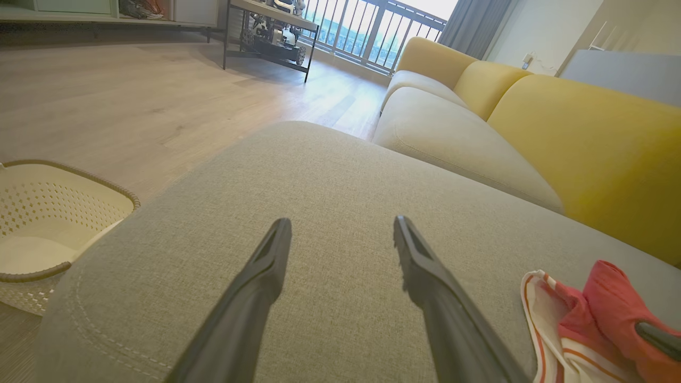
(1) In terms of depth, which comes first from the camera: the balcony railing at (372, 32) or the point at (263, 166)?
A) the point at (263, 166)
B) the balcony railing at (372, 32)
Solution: A)
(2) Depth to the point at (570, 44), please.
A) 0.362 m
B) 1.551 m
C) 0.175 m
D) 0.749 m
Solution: B)
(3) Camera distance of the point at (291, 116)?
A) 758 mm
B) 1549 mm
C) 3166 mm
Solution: B)
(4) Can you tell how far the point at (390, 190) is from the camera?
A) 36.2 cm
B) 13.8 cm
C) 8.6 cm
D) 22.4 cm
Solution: A)
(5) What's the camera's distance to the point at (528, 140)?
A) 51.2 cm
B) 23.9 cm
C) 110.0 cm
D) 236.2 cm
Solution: C)
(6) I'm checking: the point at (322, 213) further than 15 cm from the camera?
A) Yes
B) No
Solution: A)
